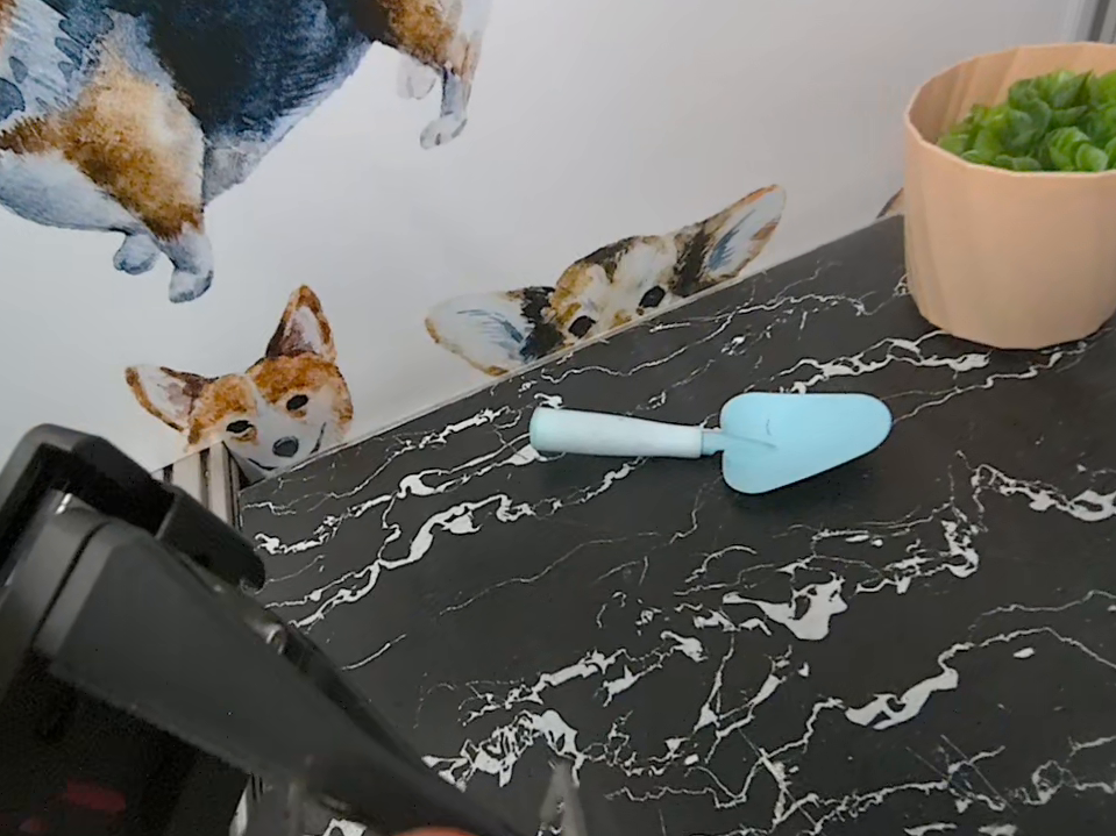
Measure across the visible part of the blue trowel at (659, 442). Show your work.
Actual size ≈ 19.2 cm
Edges: (531, 442), (881, 442)
Size in the image = 881 - 531 = 350 px
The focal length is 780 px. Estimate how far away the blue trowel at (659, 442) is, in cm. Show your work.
Distance from the camera = focal length · actual size / size in the image = 780 · 19.2 / 350 = 42.8 cm
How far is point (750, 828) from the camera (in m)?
0.331
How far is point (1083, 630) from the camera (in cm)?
34.6
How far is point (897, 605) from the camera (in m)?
0.376
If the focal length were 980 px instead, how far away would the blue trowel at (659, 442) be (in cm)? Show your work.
Distance from the camera = focal length · actual size / size in the image = 980 · 19.2 / 350 = 53.8 cm
